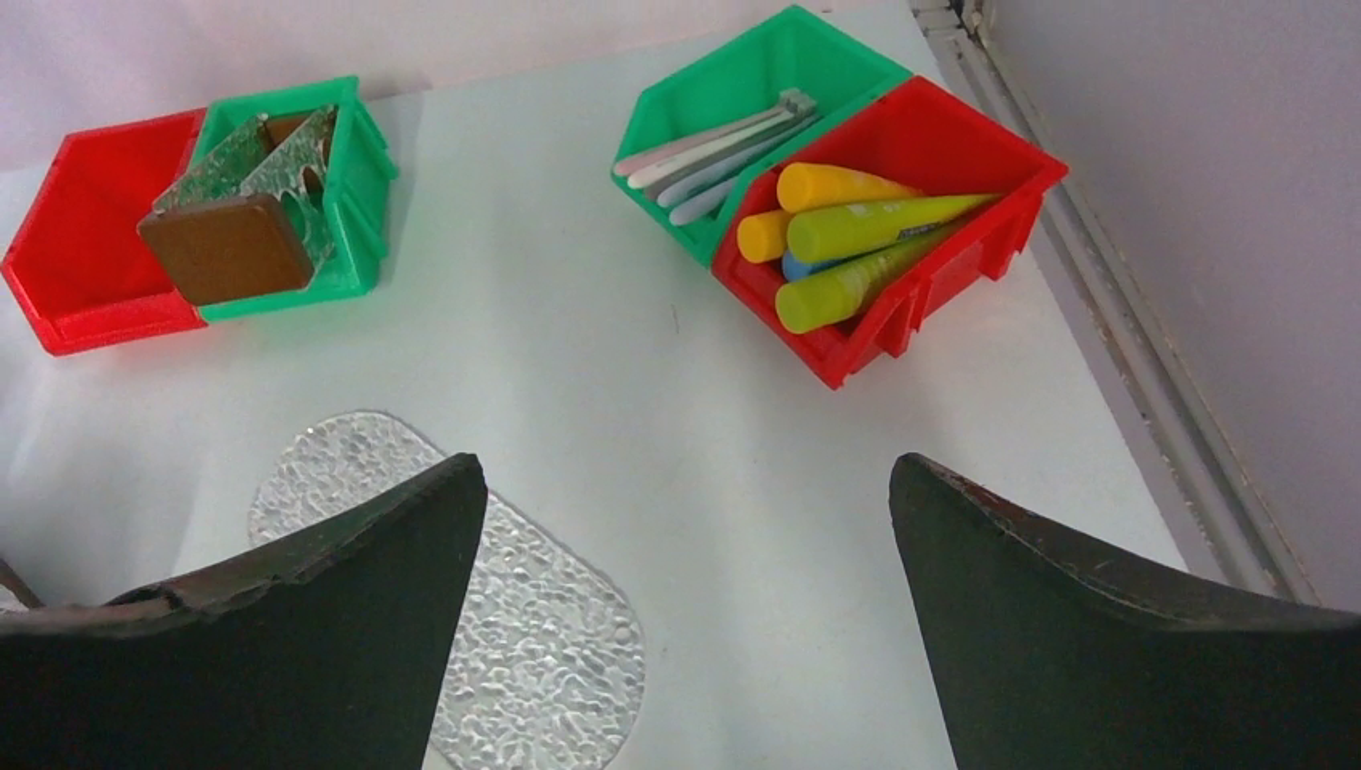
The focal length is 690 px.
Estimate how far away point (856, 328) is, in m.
0.402
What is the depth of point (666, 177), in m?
0.469
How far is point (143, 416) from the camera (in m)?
0.491
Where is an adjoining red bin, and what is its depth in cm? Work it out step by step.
Position in the image: (918, 137)
Edge pixels: (761, 318), (1004, 129)
Size in the image = sqrt((1004 - 761)^2 + (318 - 129)^2) = 308 px
Real size ≈ 18.3 cm
Depth = focal length * real size / size in the image = 690 * 18.3 / 308 = 41.0 cm
